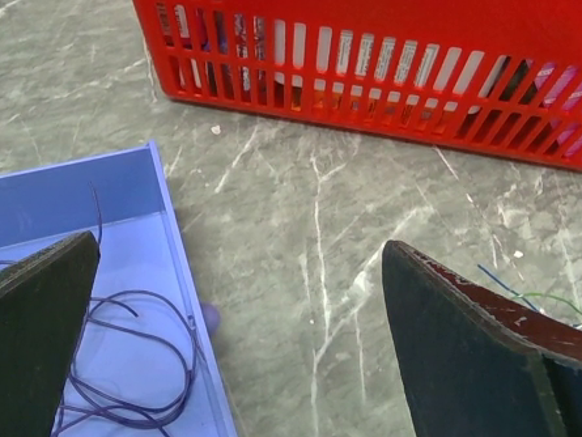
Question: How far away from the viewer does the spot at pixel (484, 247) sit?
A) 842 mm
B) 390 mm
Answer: B

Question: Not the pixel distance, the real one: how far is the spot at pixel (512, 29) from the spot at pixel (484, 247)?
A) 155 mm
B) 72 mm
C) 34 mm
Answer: A

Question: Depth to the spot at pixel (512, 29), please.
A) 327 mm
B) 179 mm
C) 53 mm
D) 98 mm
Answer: A

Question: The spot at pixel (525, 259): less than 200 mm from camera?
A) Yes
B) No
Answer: B

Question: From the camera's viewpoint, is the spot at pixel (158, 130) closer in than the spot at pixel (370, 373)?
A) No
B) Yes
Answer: A

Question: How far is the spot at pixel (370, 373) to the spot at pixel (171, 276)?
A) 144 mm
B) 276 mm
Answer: A

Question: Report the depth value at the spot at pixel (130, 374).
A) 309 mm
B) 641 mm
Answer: A

